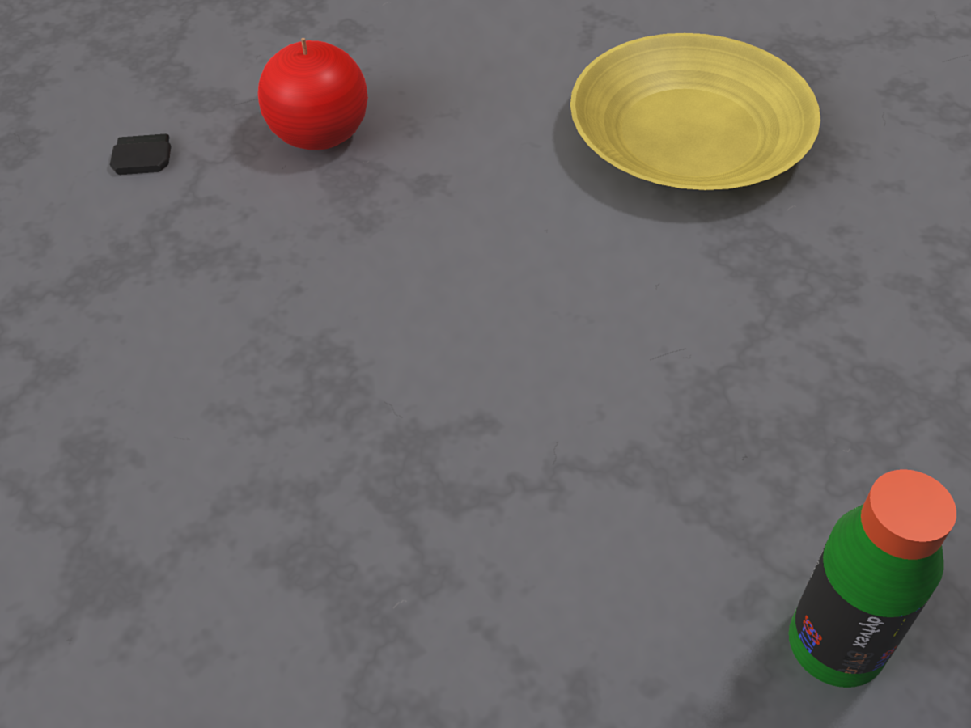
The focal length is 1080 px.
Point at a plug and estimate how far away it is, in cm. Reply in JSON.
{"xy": [141, 154], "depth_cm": 68.3}
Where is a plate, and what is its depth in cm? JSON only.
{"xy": [695, 111], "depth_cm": 70.3}
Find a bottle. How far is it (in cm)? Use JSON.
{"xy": [872, 579], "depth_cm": 40.0}
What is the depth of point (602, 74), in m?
0.705
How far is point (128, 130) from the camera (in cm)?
70.9
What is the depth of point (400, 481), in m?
0.535
